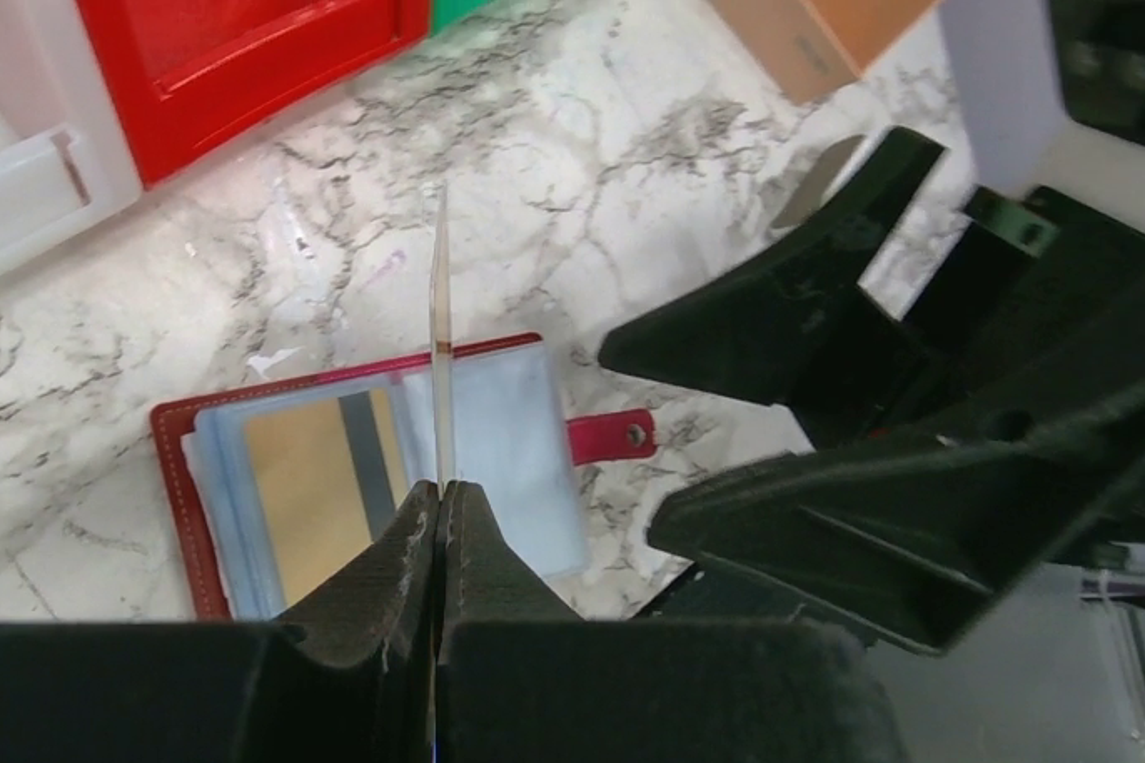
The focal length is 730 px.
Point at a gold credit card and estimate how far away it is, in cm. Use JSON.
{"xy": [322, 446], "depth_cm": 24.9}
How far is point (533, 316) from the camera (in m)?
0.320
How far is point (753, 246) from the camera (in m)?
0.415
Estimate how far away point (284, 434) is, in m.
0.242
